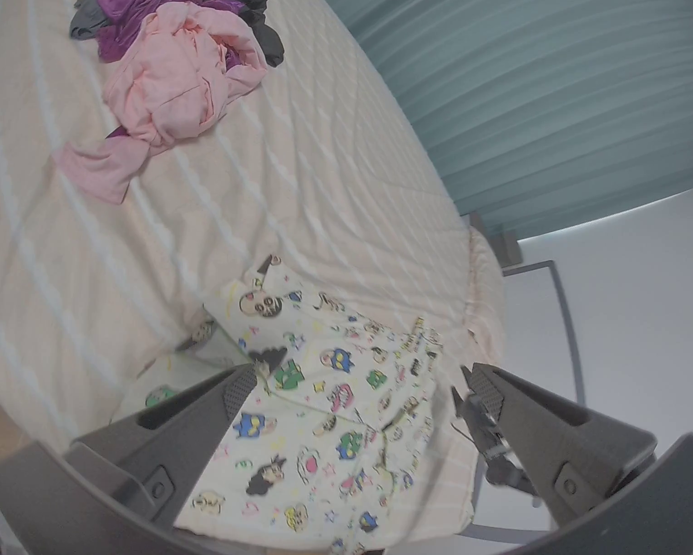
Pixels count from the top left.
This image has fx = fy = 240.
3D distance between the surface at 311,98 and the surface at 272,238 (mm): 392
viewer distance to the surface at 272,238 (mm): 339
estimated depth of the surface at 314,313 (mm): 357
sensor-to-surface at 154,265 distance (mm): 219
